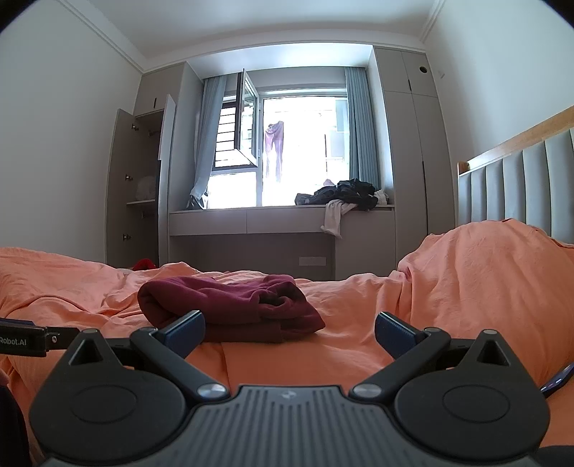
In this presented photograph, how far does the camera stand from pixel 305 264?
255.7 cm

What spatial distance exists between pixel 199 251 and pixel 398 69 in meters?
2.649

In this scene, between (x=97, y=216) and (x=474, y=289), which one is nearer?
(x=474, y=289)

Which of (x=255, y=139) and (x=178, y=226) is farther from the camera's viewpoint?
(x=255, y=139)

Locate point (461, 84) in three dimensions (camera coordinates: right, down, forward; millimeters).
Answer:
(1302, -1279, 1423)

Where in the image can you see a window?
(298,151)

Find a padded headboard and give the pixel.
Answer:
(520, 186)

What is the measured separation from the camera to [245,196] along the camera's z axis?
9.011 ft

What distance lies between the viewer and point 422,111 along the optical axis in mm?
1863

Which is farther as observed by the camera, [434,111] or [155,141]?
[155,141]

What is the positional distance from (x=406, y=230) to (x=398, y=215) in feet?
0.453

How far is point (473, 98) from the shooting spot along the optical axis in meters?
1.321

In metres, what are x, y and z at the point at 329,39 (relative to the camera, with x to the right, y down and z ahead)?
(0.353, -1.982, 1.890)

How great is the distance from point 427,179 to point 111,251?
276.1 cm

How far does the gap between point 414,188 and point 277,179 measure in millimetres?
1505

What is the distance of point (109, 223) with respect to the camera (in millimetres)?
1942

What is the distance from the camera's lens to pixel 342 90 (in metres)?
2.459

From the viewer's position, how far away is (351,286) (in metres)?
0.576

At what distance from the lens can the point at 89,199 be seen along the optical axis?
66.54 inches
